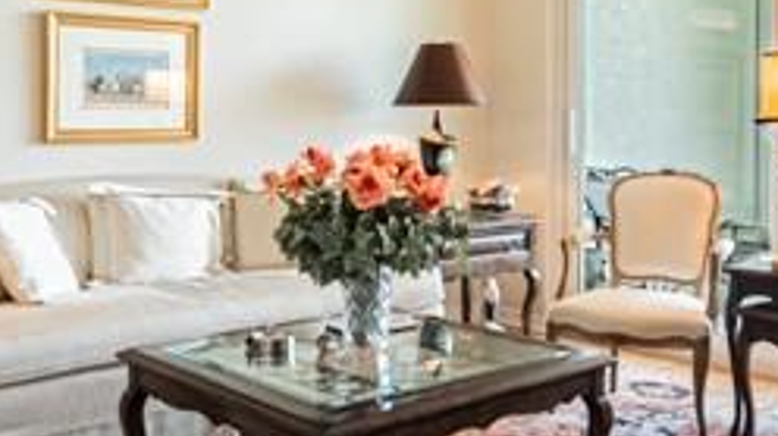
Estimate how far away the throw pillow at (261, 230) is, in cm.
434.0
